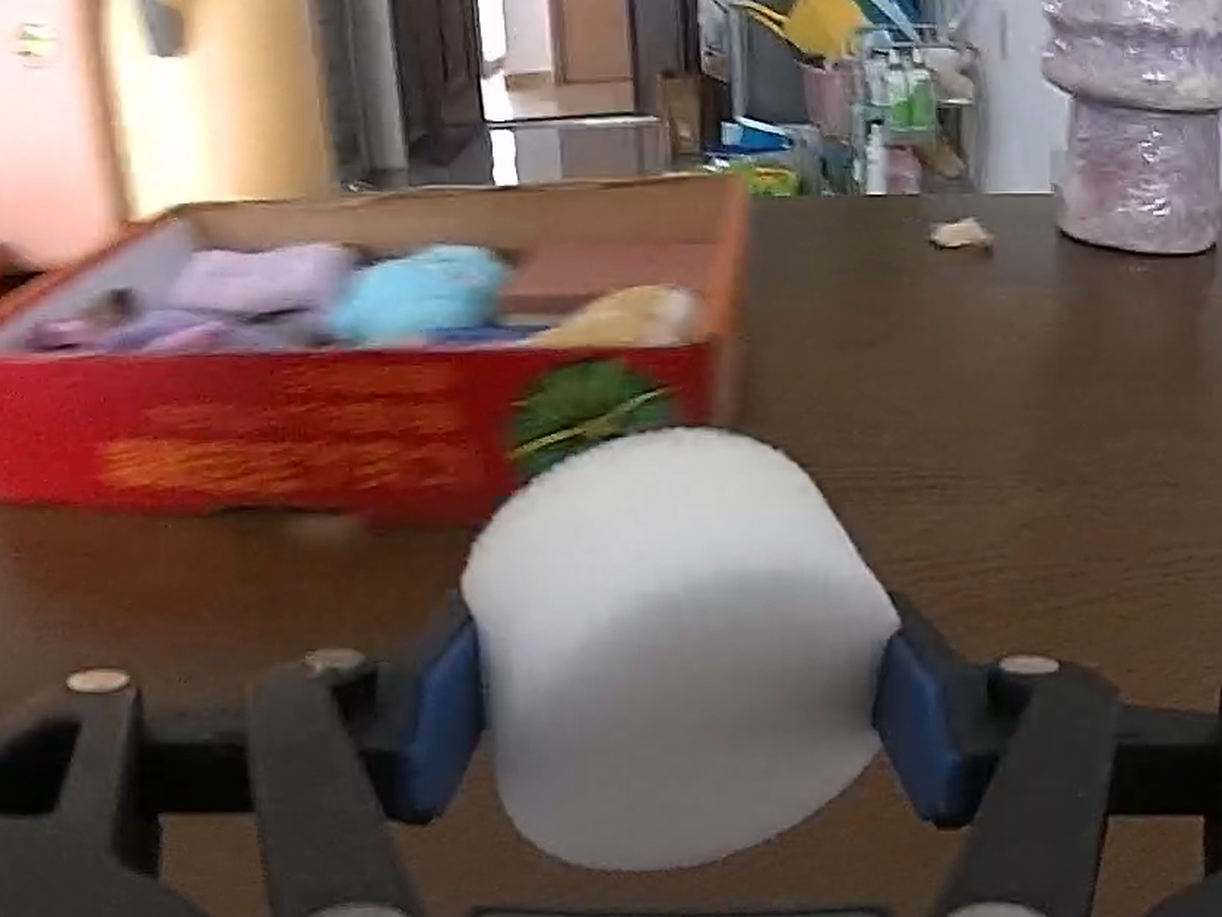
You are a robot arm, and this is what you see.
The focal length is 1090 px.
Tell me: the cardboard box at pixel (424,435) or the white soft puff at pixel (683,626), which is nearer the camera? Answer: the white soft puff
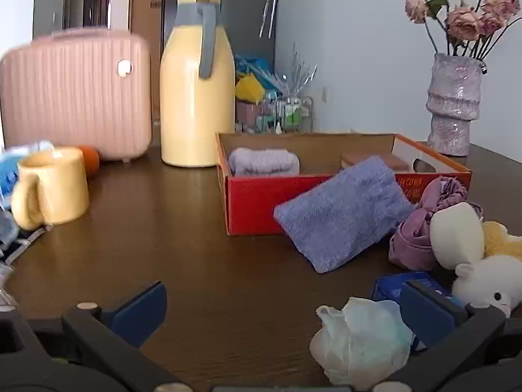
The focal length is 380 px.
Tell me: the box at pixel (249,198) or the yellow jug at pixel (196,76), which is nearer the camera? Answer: the box
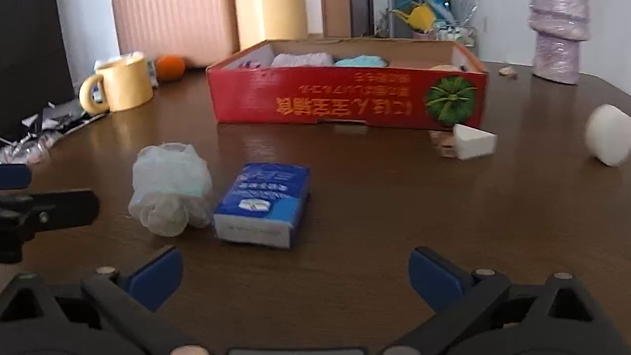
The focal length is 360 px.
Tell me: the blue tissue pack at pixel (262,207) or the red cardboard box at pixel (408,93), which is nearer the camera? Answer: the blue tissue pack
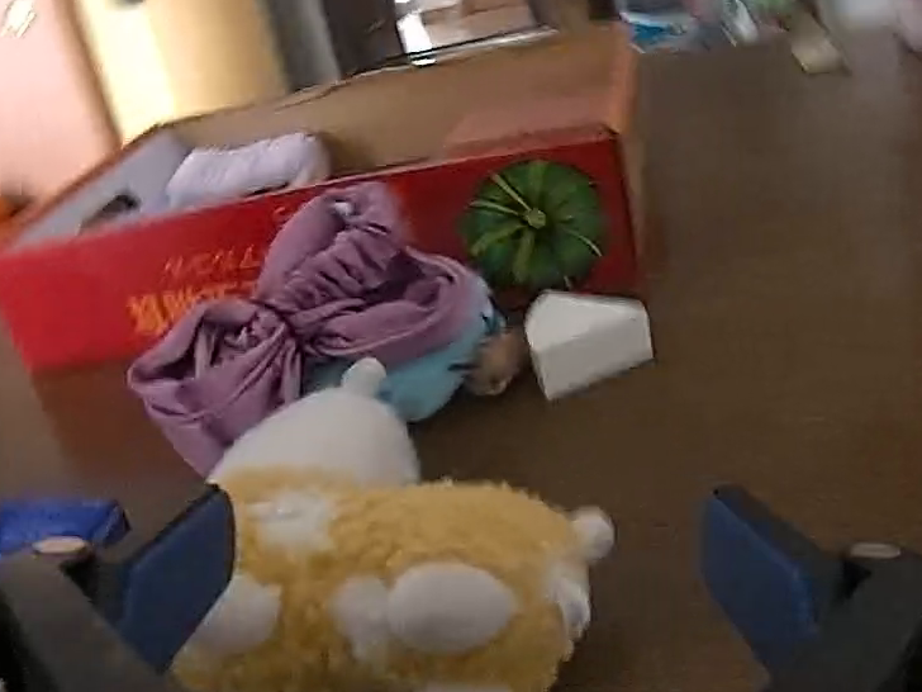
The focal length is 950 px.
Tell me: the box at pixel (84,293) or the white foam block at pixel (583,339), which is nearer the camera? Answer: the white foam block
